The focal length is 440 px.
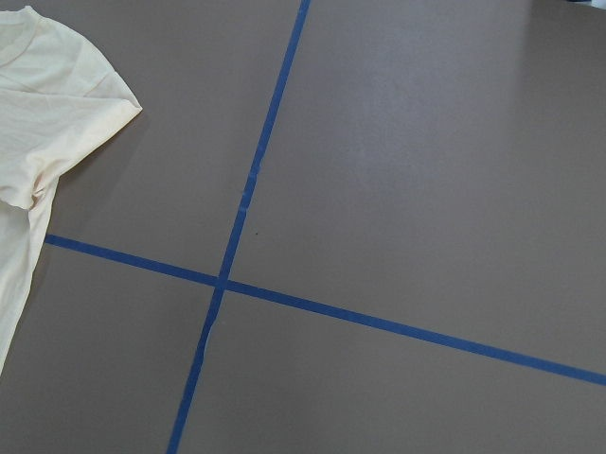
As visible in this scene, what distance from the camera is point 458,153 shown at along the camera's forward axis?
0.46 m

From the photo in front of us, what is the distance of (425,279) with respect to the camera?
435mm

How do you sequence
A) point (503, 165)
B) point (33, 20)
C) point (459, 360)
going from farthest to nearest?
point (33, 20) → point (503, 165) → point (459, 360)

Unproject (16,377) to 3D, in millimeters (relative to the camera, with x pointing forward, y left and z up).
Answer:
(421, 278, -147)

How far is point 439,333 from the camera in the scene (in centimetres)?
42.4

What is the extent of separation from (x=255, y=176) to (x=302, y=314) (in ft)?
0.49

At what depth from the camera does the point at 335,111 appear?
47.1cm

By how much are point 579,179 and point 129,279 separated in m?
0.47

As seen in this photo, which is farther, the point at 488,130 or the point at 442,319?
the point at 488,130

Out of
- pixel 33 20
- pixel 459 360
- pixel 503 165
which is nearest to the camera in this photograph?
pixel 459 360

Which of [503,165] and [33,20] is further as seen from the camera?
[33,20]

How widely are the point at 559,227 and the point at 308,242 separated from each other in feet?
0.84

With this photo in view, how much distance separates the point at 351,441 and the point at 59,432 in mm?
275

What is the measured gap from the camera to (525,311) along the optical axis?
42.7 centimetres

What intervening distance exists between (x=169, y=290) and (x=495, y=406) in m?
0.33

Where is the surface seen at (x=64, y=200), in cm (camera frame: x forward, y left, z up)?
(45.7, 25.0, 2.6)

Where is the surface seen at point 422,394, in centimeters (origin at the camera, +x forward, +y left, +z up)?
(41.3, -11.2, -16.0)

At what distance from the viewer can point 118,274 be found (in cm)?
43.9

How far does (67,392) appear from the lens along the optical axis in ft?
1.37

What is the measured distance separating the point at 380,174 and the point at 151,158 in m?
0.24

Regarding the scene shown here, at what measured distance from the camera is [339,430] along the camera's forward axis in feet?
1.34

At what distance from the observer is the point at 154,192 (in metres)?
0.46

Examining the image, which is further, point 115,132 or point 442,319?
point 115,132
